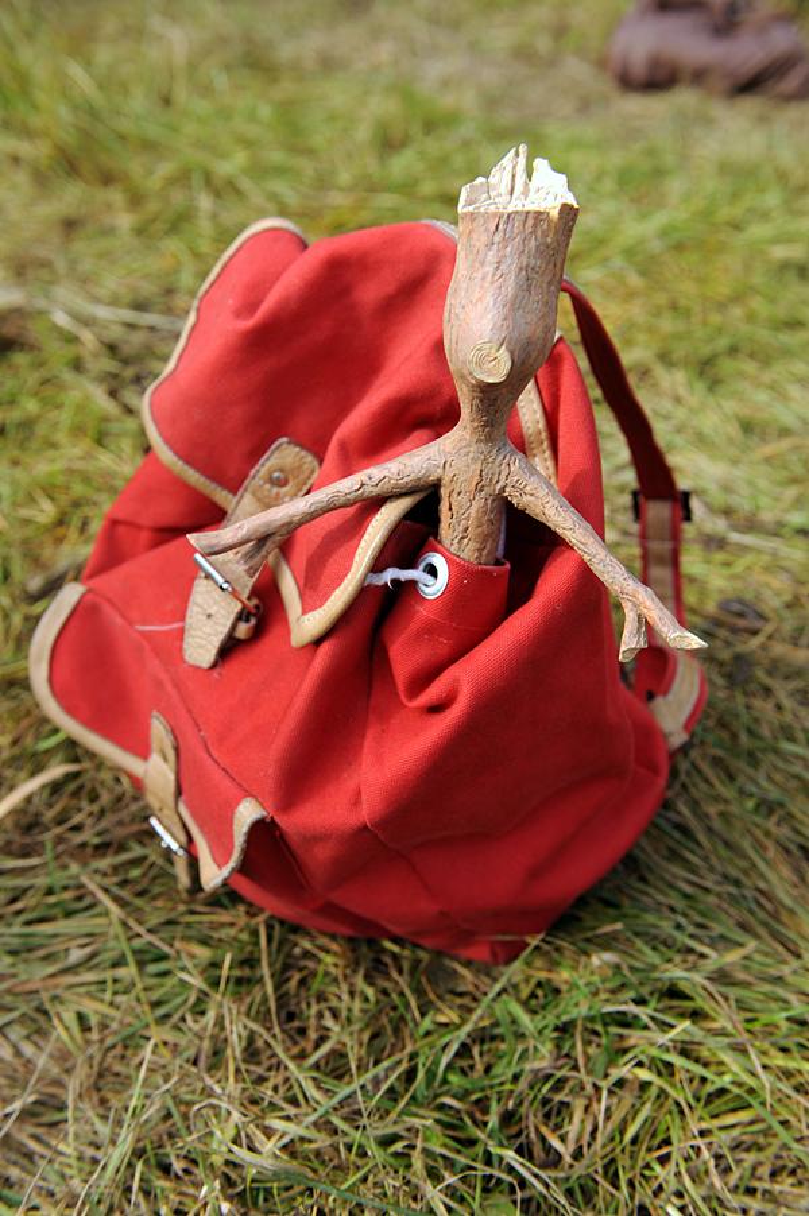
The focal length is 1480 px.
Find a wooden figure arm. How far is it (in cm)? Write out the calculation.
Location: (329, 500)
Endpoints: (194, 546), (440, 460)
Size in the image = √((440 − 194)² + (546 − 460)²) = 261 px
Real size ≈ 11.4 cm
Distance = focal length × real size ÷ size in the image = 1480 × 11.4 ÷ 261 = 64.6 cm
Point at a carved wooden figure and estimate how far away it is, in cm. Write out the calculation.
Location: (486, 397)
Endpoints: (461, 554), (522, 146)
Size in the image = √((522 − 461)² + (554 − 146)²) = 413 px
Real size ≈ 16.8 cm
Distance = focal length × real size ÷ size in the image = 1480 × 16.8 ÷ 413 = 60.2 cm
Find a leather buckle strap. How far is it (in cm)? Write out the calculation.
Location: (231, 569)
Endpoints: (193, 666), (293, 442)
Size in the image = √((293 − 193)² + (666 − 442)²) = 245 px
Real size ≈ 12.2 cm
Distance = focal length × real size ÷ size in the image = 1480 × 12.2 ÷ 245 = 73.7 cm
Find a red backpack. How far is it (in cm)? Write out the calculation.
Location: (360, 667)
Endpoints: (242, 236), (484, 959)
Size in the image = √((484 − 242)² + (959 − 236)²) = 762 px
Real size ≈ 37.4 cm
Distance = focal length × real size ÷ size in the image = 1480 × 37.4 ÷ 762 = 72.6 cm
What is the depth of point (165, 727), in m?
0.767
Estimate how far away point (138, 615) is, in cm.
78.9
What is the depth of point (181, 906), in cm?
85.1
